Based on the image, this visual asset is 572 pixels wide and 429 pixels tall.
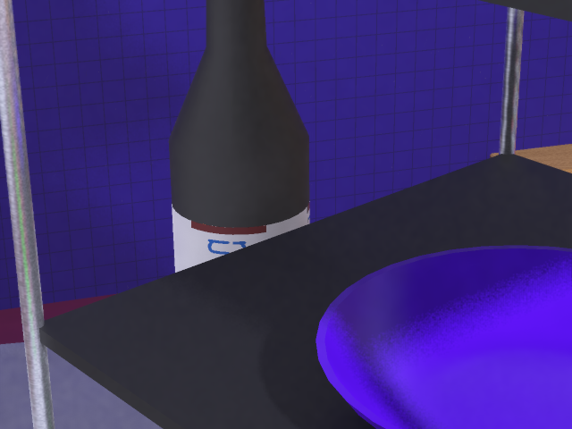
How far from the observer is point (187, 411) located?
17.25 inches

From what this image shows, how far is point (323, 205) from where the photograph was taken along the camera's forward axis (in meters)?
3.083

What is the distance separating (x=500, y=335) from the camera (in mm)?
473

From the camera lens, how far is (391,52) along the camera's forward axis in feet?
9.775

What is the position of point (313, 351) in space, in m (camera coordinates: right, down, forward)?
(0.010, 0.052, 0.476)

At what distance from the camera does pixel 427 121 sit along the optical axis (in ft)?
10.096

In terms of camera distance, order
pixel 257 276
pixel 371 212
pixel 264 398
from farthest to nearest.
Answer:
pixel 371 212 > pixel 257 276 > pixel 264 398

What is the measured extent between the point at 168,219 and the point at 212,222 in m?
2.329

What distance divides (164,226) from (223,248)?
7.648 ft

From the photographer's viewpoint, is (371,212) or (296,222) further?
(296,222)

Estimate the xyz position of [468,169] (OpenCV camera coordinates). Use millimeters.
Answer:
(94, -23, 646)

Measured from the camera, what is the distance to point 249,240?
26.14 inches

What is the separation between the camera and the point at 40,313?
494 mm

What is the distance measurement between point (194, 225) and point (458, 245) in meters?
0.166

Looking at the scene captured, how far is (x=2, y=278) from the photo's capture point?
9.567ft

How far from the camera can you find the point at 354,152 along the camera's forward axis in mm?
3053

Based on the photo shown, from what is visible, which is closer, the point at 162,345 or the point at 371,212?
the point at 162,345

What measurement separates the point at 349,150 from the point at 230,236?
94.38 inches

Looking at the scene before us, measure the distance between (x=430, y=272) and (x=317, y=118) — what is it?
252.2 cm

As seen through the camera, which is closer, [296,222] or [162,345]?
[162,345]

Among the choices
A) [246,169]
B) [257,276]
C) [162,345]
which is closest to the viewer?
[162,345]

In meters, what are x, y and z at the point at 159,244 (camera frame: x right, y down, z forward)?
(-0.301, 0.071, 2.998)

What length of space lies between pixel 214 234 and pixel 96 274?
235.6 cm
